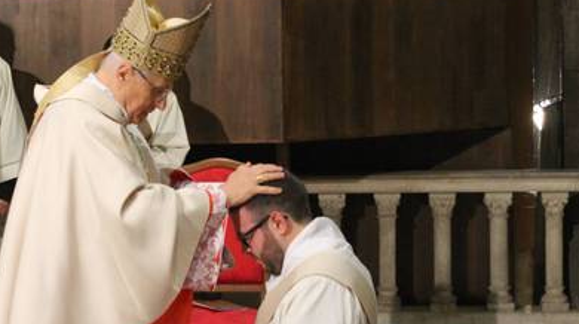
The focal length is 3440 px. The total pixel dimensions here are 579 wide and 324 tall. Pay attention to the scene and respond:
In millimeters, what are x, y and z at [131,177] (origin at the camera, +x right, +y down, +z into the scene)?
(-450, 44, 9798)

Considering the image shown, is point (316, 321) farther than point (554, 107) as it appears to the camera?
No

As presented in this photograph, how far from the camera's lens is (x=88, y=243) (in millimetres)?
9811

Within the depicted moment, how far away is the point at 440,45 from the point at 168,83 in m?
9.59

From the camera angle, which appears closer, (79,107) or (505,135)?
(79,107)

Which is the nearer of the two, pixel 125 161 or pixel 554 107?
pixel 125 161

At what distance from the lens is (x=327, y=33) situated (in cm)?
1832

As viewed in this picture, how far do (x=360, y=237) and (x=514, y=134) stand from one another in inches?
71.4

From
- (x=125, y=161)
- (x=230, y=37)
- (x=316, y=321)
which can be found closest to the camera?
(x=316, y=321)

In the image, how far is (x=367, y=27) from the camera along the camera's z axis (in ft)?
61.7

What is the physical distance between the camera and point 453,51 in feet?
65.0

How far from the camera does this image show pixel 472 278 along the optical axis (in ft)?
64.8

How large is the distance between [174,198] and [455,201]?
9336mm

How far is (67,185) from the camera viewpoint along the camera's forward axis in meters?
9.76

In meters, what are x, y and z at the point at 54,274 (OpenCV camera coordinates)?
(-0.67, 0.32, 9.77)

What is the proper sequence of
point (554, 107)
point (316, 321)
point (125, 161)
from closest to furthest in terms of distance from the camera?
point (316, 321)
point (125, 161)
point (554, 107)

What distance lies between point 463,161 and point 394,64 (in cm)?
221

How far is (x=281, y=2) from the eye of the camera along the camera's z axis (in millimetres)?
17752

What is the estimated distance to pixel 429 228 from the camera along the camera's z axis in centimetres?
1963

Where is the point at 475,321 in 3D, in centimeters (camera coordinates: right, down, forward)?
(102, 87, 1885)

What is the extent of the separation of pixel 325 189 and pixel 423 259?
1.04 m

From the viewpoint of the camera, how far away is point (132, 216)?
9.75m

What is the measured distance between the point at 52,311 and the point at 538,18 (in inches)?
549
